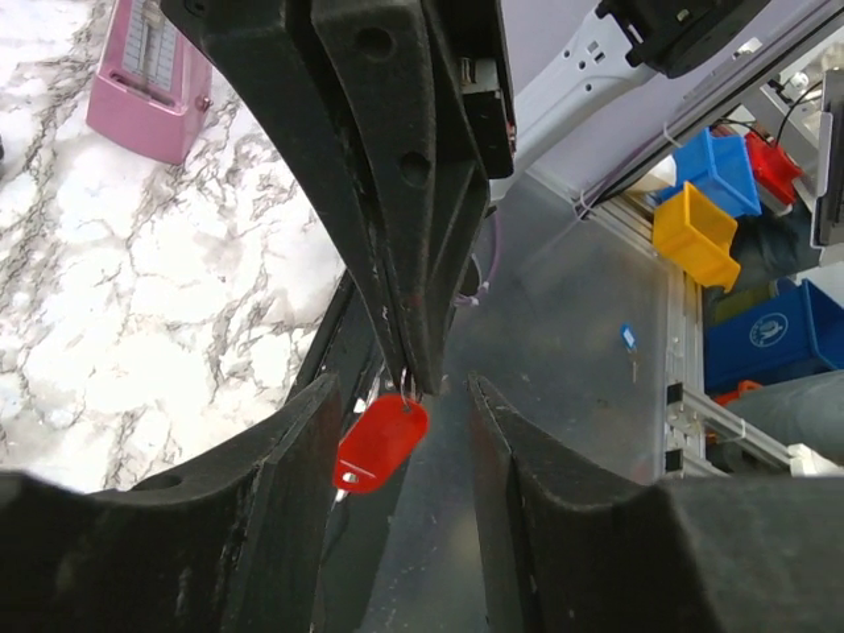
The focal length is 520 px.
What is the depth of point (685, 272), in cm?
95.2
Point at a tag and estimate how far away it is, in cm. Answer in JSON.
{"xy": [391, 427], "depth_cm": 17.2}
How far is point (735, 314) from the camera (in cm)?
213.2
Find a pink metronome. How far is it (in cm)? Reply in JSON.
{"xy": [150, 91], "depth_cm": 48.3}
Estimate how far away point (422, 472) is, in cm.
54.7
